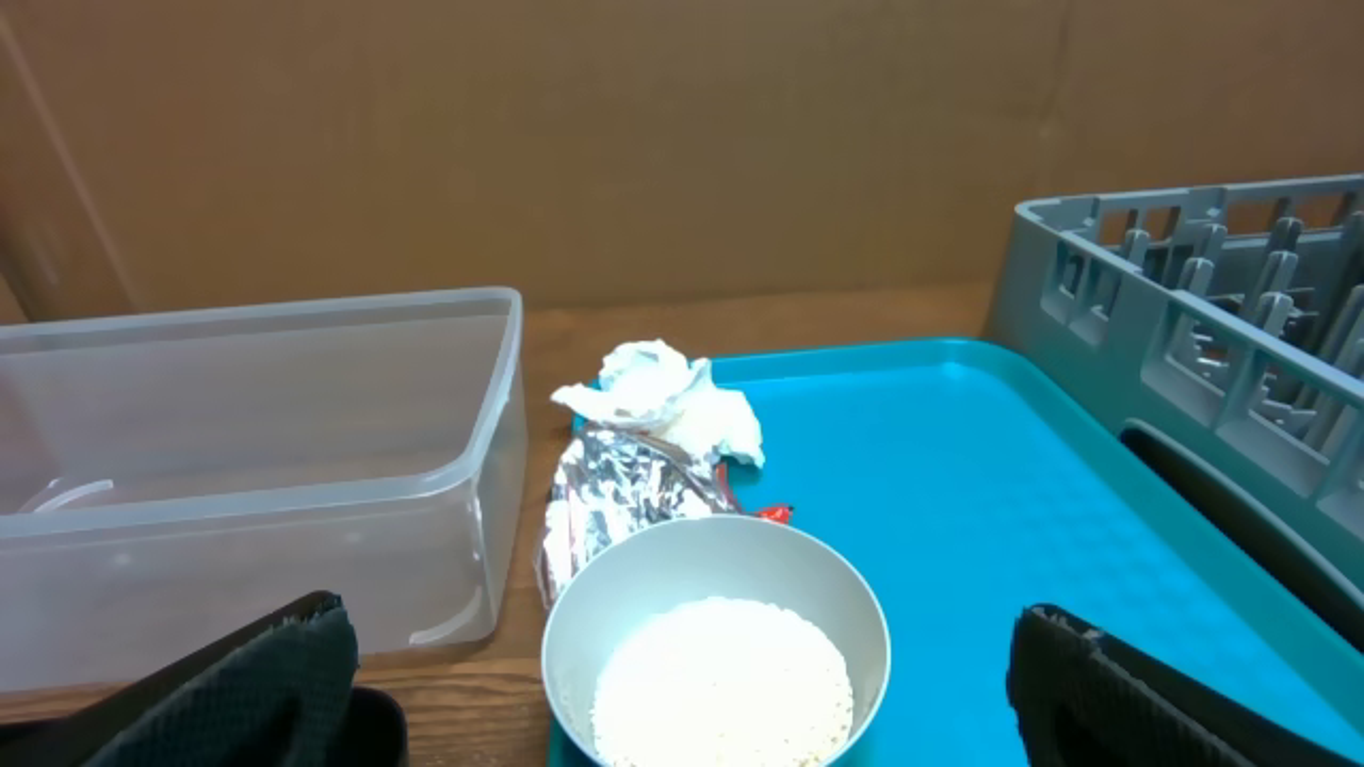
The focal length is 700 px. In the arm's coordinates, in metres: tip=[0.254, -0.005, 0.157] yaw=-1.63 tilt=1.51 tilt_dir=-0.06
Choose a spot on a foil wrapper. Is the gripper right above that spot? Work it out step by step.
Foil wrapper: at (631, 482)
Spot straight below the gripper: below the image
Offset right in the image ≈ -0.029 m
Offset up in the image ≈ 0.194 m
Image right, in the arm's axes = (cos(yaw), sin(yaw)) = (cos(-1.63), sin(-1.63)) = (-0.059, -0.998)
Image up, in the arm's axes = (-sin(yaw), cos(yaw)) = (0.998, -0.059)
Move = offset right × image right + offset up × image up = -0.029 × (-0.059, -0.998) + 0.194 × (0.998, -0.059) = (0.195, 0.017) m
New position = tip + move = (0.254, -0.005) + (0.195, 0.017) = (0.449, 0.012) m
Distance to move = √(0.195² + 0.017²) = 0.196 m
Lined up (within 0.02 m)? 0.196 ≥ 0.02, so no
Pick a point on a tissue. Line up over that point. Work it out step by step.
Tissue: at (661, 401)
Spot straight below the gripper: below the image
Offset right in the image ≈ -0.017 m
Offset up in the image ≈ 0.266 m
Image right, in the arm's axes = (cos(yaw), sin(yaw)) = (cos(-1.63), sin(-1.63)) = (-0.059, -0.998)
Image up, in the arm's axes = (-sin(yaw), cos(yaw)) = (0.998, -0.059)
Move = offset right × image right + offset up × image up = -0.017 × (-0.059, -0.998) + 0.266 × (0.998, -0.059) = (0.266, 0.001) m
New position = tip + move = (0.254, -0.005) + (0.266, 0.001) = (0.520, -0.004) m
Distance to move = √(0.266² + 0.001²) = 0.266 m
Lined up before moving (within 0.02 m)? 0.266 ≥ 0.02, so no
